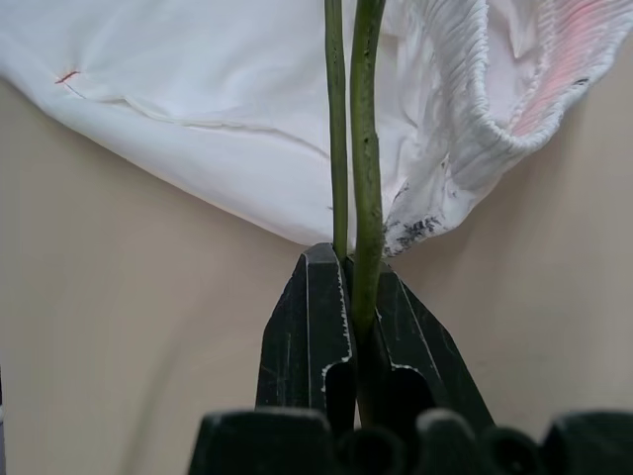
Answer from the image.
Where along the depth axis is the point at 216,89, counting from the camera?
17.6 cm
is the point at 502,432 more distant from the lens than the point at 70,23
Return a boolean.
false
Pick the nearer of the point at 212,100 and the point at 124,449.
the point at 124,449
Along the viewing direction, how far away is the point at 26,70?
19.0 cm
